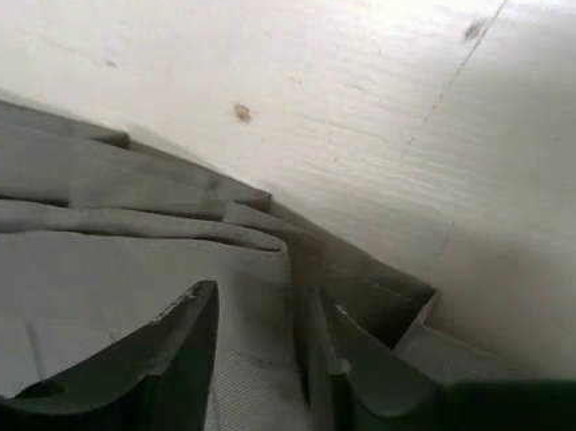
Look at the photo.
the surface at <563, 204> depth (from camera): 15 centimeters
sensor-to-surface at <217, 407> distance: 19 centimeters
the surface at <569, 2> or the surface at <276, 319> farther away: the surface at <276, 319>
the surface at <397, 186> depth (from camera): 17 centimeters
